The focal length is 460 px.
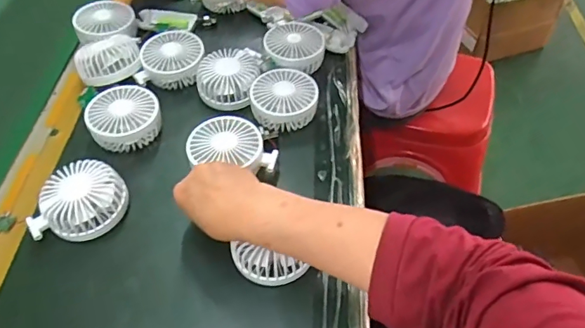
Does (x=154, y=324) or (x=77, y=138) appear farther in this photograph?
(x=77, y=138)

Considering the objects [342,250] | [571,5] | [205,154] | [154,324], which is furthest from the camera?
[571,5]

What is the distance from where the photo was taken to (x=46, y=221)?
50.5 cm

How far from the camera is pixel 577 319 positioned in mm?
261

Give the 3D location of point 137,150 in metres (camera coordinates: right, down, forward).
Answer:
(-0.200, -0.018, 0.598)

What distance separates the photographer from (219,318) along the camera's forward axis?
46.1cm

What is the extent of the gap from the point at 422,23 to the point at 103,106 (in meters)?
0.513

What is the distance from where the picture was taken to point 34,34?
29.24 inches

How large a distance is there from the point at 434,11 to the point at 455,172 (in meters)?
0.381

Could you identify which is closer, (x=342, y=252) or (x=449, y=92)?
(x=342, y=252)

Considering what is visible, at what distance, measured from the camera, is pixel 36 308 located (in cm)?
46.8

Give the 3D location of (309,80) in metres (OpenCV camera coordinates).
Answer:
(0.024, -0.114, 0.626)

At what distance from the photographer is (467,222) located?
0.801 m

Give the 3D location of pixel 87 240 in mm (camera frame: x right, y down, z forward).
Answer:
(-225, 84, 508)

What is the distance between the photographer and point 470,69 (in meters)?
0.940

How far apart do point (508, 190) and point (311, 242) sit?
1410mm

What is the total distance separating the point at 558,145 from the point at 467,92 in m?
0.838

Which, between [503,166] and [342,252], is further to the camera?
[503,166]

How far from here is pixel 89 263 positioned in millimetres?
496

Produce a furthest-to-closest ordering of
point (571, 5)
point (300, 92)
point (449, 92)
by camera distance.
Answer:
point (571, 5) > point (449, 92) > point (300, 92)

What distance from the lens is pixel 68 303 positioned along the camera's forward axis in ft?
1.542

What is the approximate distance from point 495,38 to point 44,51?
1.665 metres

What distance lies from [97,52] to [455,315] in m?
0.560
